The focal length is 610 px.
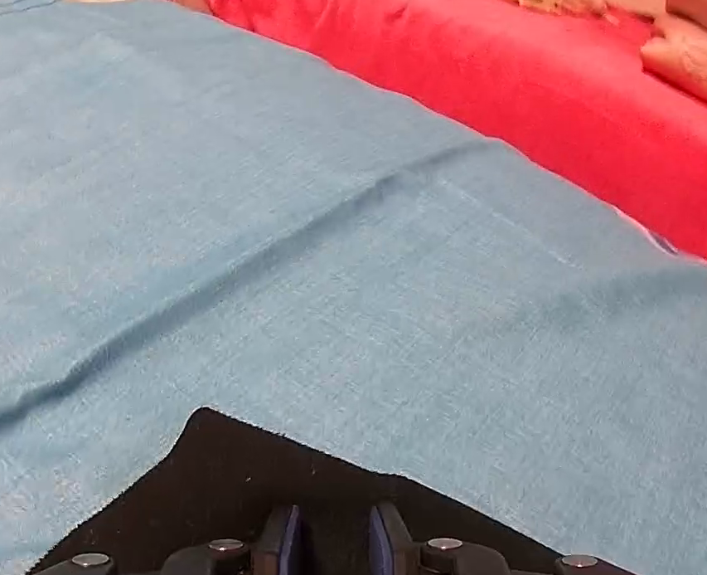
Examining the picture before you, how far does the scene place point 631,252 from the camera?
295 millimetres

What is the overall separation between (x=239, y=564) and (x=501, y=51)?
0.77 meters

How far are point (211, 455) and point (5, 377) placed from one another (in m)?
0.09

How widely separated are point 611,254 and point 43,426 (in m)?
0.26

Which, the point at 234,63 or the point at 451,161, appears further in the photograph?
the point at 234,63

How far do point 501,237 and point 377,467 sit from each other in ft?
0.46

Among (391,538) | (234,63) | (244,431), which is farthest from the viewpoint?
(234,63)

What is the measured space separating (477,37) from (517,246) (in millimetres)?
574

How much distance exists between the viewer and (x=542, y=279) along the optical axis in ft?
0.86

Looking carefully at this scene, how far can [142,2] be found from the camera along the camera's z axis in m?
0.47

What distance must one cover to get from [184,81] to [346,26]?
547 millimetres

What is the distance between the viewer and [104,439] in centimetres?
17.3

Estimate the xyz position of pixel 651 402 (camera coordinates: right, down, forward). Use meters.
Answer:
(0.115, 0.041, 0.217)

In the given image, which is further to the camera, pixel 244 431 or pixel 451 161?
pixel 451 161

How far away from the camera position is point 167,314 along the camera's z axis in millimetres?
218

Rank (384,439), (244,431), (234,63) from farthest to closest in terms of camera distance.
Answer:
1. (234,63)
2. (384,439)
3. (244,431)

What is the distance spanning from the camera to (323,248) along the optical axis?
0.26 metres

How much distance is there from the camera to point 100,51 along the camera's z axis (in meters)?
0.38

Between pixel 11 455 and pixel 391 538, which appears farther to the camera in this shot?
pixel 11 455

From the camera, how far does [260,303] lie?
229 millimetres

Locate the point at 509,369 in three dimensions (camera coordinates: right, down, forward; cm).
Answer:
(5.7, 2.9, 22.0)

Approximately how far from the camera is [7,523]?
0.470 ft

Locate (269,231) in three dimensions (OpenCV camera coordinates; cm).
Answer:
(-3.5, -2.4, 26.1)
